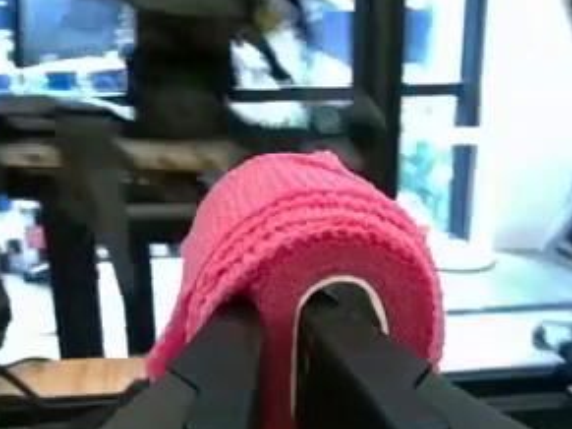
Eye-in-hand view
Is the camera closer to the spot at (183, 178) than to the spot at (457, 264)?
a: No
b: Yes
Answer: b
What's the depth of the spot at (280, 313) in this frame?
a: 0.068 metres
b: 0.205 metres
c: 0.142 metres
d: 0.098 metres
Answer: d
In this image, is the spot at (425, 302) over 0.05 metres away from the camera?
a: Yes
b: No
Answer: a
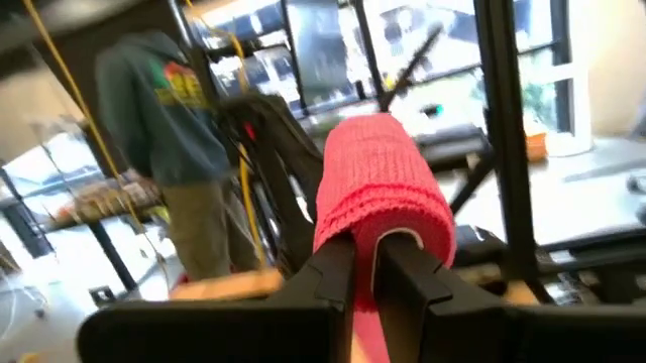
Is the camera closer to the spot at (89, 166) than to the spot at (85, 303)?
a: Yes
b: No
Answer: b
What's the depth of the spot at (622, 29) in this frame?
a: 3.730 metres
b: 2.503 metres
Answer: b
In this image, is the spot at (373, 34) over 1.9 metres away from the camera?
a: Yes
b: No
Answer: a
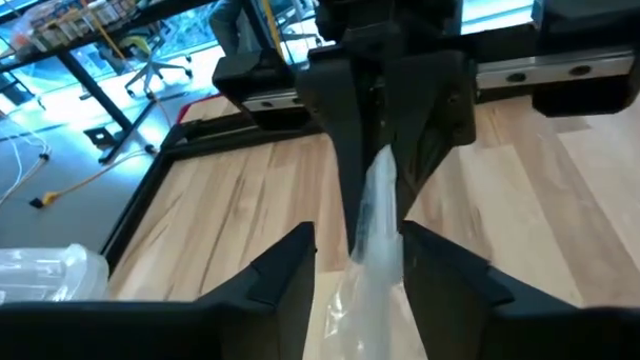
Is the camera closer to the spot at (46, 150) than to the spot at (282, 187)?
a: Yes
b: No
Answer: b
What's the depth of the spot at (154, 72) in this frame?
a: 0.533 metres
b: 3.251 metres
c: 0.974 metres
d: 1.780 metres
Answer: b
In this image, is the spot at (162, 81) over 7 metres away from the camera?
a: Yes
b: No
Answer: b
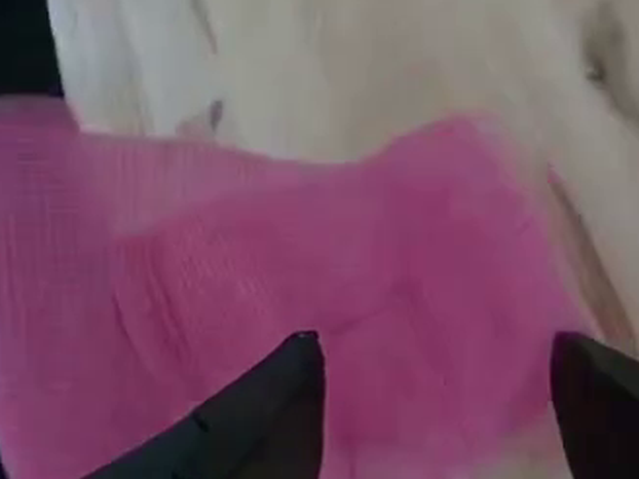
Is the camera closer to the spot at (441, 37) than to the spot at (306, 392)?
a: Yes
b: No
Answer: b
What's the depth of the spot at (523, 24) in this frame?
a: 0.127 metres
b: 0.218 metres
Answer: b
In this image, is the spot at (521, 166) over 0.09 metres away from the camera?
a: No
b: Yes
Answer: b
